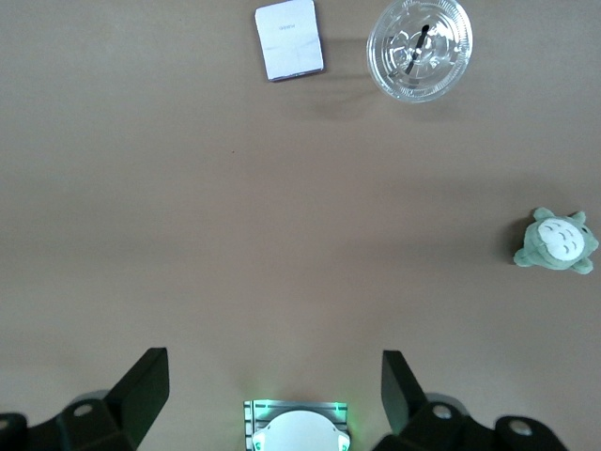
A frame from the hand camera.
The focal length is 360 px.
Q1. Along the gripper frame's vertical axis, how far is the phone at pixel (289, 38) from where the gripper points, in m? No need to be exact. Leave out the unit. Use signs: + is down.
A1. -0.26

Q2. In the direction the fingers point, how far is the phone at pixel (289, 38) ahead of the jaws, in m? No need to be exact. Leave out the unit.
A2. 0.33

